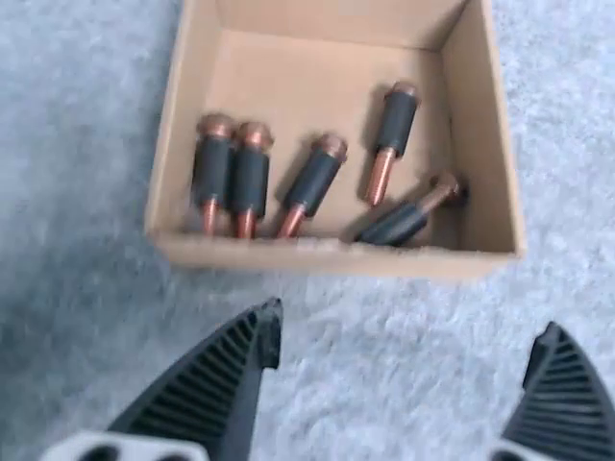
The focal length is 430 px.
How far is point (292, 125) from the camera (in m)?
0.24
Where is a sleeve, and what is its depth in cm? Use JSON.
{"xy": [314, 181], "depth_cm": 21.3}
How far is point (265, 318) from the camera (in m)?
0.11
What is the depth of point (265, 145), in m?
0.22
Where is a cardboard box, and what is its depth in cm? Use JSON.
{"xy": [336, 254], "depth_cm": 17.8}
